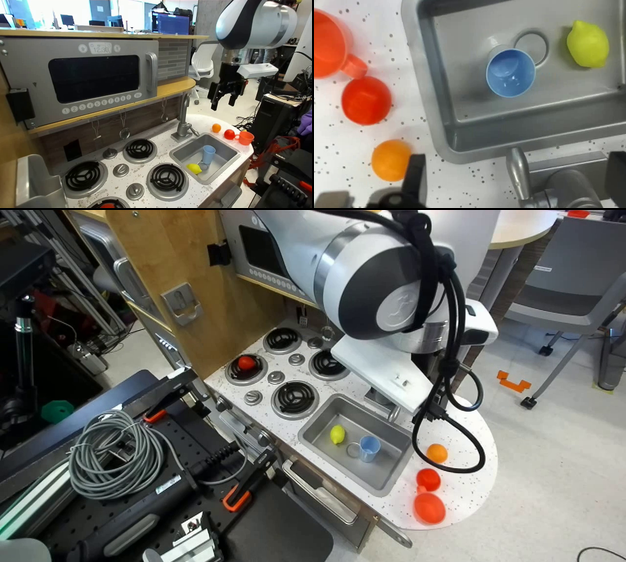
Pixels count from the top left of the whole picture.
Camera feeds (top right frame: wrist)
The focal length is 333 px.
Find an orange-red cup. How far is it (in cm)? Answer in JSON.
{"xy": [314, 42], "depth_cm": 31.1}
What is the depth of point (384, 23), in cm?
31.0
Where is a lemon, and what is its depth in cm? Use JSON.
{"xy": [588, 44], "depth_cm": 34.9}
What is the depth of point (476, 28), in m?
0.369
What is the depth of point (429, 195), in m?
0.372
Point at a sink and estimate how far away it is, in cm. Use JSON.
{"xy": [466, 41], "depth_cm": 37.3}
